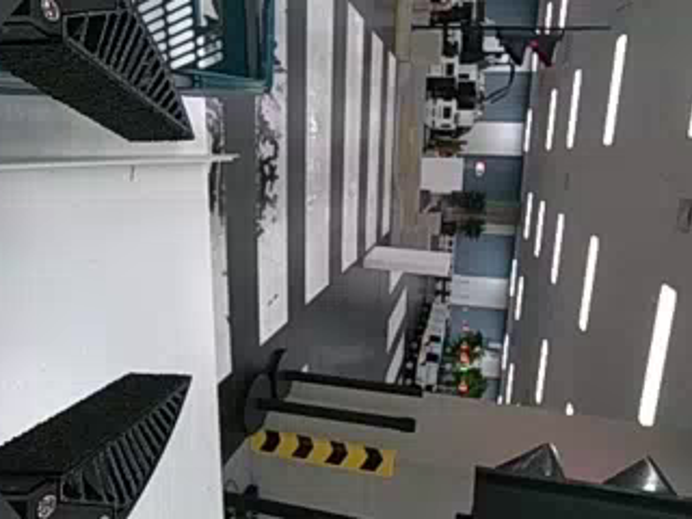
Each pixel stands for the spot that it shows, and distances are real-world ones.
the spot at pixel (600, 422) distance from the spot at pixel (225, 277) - 2.35 m
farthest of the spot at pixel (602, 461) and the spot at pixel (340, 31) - The spot at pixel (340, 31)
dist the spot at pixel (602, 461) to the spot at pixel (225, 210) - 2.31 m
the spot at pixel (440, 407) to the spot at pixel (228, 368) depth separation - 0.69 m
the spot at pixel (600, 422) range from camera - 2.78 m
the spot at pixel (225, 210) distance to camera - 2.15 m
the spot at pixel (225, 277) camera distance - 2.19 m
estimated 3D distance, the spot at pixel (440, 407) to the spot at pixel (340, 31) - 2.83 m
